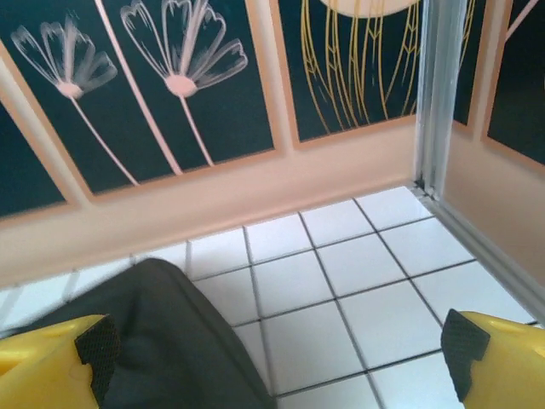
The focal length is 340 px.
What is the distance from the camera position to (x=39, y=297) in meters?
0.54

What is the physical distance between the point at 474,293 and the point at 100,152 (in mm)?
553

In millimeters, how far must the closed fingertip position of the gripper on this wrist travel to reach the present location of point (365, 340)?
327

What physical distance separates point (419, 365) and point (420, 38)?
0.46m

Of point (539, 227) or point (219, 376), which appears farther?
point (539, 227)

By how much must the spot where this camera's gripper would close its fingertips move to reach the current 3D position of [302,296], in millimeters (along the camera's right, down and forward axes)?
(38, 83, 353)

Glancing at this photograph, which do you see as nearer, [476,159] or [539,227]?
[539,227]

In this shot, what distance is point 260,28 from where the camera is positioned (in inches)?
18.08

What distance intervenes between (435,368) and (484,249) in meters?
0.20

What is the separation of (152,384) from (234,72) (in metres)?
0.41

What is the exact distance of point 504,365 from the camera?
0.07m

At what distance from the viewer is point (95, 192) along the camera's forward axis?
54.5 cm

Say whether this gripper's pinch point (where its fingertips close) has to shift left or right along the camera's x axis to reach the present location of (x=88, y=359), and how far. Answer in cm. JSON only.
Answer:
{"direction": "left", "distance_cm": 4.6}

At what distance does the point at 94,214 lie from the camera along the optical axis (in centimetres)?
56.7

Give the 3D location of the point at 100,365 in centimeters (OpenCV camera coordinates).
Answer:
(-4.4, 4.0, 8.6)

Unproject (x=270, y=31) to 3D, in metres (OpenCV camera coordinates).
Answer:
(-0.003, -0.244, 0.464)

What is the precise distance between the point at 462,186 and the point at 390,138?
144mm

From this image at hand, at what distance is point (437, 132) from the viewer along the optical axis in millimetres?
568

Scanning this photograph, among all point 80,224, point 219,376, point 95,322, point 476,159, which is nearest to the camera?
point 95,322

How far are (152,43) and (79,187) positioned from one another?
0.840 ft

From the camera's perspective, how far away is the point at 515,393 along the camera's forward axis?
6.7 cm

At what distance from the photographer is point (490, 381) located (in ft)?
0.24

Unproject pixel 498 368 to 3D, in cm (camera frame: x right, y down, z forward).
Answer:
(4.8, 3.4, 7.1)

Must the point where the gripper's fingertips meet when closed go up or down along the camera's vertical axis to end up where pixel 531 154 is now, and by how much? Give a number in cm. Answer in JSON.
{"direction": "up", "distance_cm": 10.1}

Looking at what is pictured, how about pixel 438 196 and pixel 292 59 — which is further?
pixel 438 196

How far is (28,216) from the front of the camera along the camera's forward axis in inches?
21.51

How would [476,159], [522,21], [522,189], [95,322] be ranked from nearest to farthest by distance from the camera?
[95,322] < [522,21] < [522,189] < [476,159]
